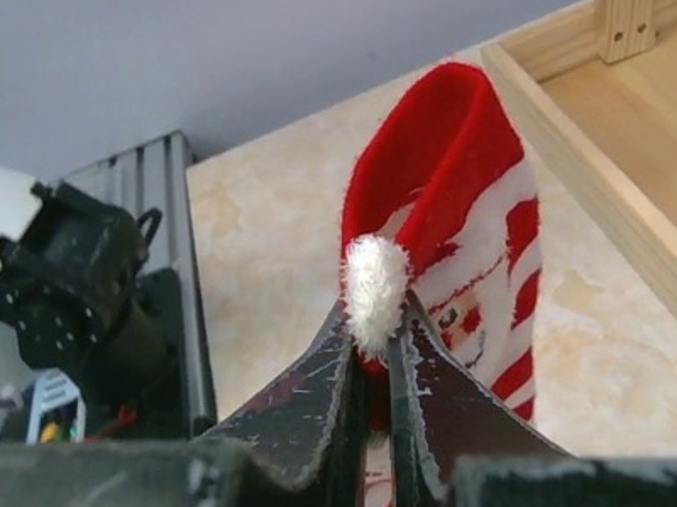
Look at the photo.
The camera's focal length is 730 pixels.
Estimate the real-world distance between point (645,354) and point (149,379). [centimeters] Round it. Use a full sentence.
The distance separating point (645,354) and point (149,379) is roughly 31 cm.

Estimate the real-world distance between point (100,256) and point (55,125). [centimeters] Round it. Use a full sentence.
The distance separating point (100,256) and point (55,125) is roughly 35 cm.

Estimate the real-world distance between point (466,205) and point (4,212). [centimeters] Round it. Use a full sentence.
The distance separating point (466,205) and point (4,212) is roughly 35 cm.

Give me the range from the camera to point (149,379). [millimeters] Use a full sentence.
Along the camera's viewing axis, point (149,379) is 503 mm out.

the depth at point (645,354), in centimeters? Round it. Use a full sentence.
The distance between the lens and point (645,354) is 41 cm.

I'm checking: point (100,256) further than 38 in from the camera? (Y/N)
N

